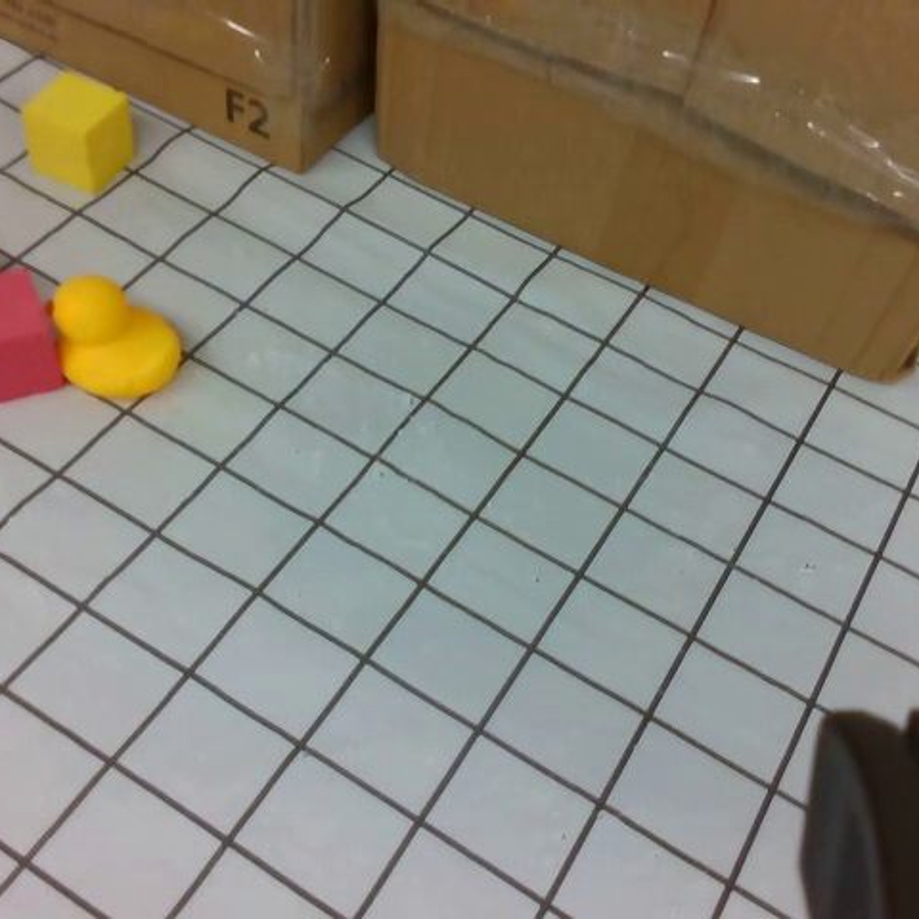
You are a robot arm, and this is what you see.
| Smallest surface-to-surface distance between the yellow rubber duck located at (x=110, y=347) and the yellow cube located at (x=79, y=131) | 9.6 cm |
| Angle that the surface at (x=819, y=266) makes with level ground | 82° |
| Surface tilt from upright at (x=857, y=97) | 4° |
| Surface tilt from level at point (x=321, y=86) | 90° |
